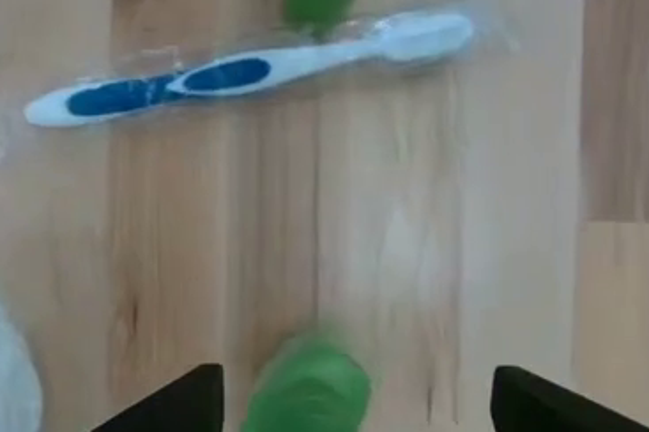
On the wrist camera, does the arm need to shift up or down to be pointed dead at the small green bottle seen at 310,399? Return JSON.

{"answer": "down"}

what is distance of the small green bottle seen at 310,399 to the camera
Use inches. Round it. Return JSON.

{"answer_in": 5}

